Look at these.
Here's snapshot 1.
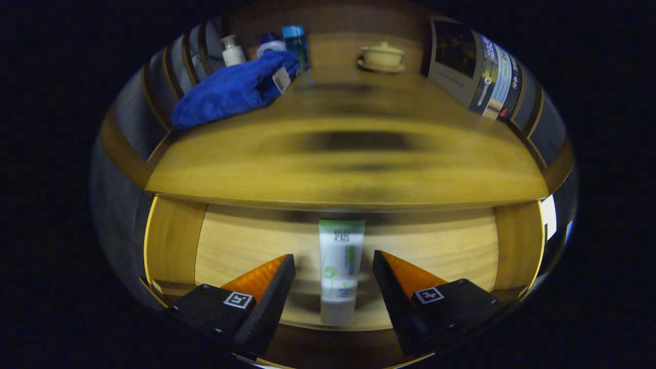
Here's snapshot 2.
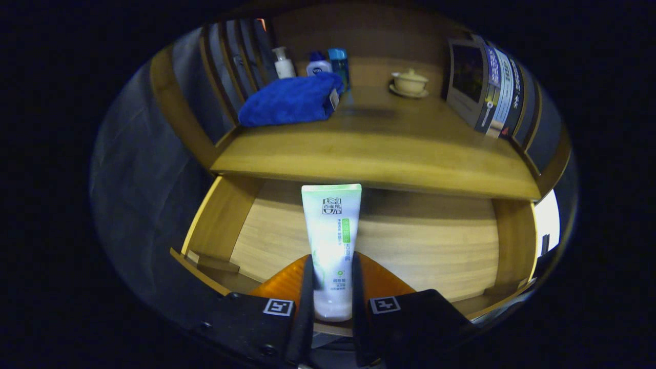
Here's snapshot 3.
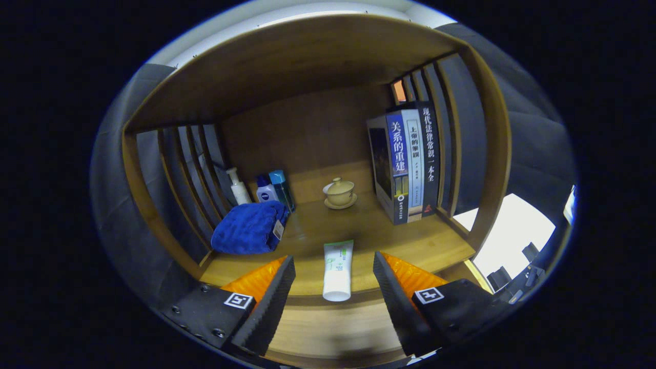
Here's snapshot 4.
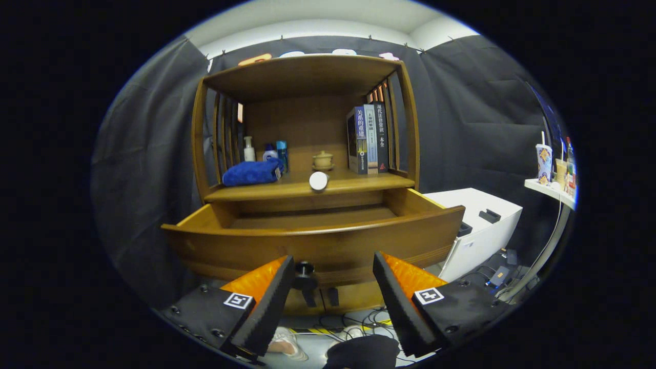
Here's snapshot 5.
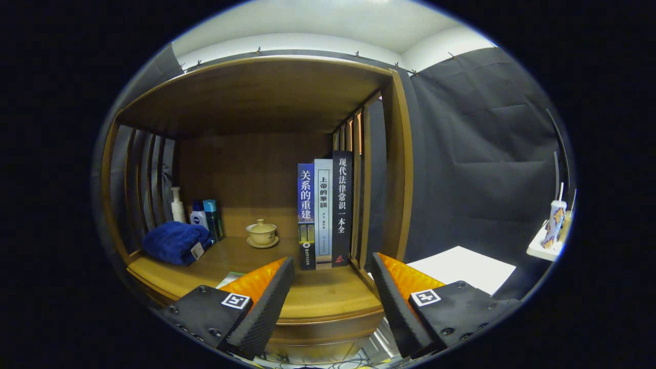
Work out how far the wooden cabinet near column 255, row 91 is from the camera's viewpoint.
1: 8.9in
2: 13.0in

1

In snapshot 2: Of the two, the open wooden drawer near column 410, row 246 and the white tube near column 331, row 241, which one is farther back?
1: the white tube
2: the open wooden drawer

2

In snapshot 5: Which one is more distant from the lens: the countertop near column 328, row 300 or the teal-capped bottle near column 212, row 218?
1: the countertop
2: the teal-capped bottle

2

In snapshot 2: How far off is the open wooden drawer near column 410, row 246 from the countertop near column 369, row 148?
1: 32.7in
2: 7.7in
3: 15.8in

2

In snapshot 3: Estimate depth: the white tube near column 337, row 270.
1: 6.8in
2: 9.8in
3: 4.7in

2

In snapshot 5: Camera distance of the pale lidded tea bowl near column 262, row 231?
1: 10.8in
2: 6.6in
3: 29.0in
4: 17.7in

4

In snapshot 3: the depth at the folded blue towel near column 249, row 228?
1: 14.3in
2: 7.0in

1

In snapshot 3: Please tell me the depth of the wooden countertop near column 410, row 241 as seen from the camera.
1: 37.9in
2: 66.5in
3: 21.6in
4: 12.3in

4

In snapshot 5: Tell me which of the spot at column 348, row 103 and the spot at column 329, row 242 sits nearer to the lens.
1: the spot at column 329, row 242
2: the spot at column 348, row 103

2

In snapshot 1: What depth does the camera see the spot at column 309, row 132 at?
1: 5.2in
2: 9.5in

1

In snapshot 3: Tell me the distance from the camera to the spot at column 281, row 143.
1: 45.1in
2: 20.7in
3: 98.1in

2

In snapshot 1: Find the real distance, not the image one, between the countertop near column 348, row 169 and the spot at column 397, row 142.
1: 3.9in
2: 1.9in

2

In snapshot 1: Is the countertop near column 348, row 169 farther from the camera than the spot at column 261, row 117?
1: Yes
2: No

2

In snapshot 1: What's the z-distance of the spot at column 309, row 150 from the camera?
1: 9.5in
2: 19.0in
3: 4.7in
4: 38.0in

3

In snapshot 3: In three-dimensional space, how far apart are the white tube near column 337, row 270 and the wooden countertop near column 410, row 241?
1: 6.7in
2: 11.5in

1

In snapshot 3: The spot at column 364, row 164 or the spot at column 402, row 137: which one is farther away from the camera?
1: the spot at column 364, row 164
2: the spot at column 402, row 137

1

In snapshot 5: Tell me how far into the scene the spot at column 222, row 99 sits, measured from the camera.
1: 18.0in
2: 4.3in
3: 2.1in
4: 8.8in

4

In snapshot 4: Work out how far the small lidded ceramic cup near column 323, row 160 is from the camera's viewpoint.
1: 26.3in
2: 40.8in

1

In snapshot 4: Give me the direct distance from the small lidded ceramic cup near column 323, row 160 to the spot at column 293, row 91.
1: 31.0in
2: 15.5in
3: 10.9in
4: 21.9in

2

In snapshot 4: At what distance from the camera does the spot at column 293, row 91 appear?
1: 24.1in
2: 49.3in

1

